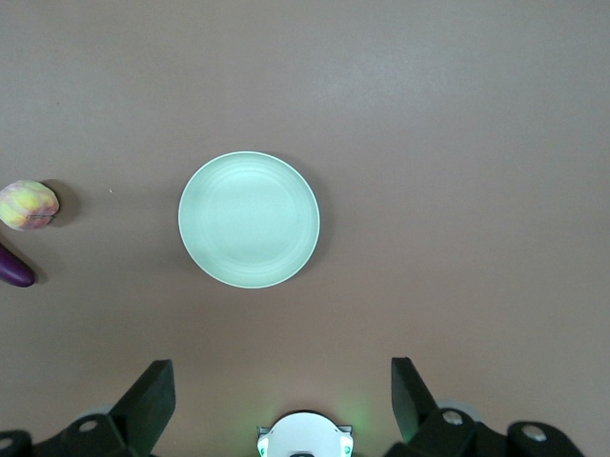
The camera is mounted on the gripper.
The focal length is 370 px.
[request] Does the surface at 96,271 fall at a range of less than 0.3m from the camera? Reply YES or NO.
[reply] NO
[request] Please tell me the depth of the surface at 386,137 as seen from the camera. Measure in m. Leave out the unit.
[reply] 0.568
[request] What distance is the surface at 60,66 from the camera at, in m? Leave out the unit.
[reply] 0.550
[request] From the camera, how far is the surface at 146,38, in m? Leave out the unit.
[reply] 0.537
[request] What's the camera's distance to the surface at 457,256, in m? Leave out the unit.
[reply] 0.618
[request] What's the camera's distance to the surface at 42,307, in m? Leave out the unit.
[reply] 0.663
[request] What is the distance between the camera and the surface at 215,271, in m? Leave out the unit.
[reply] 0.613
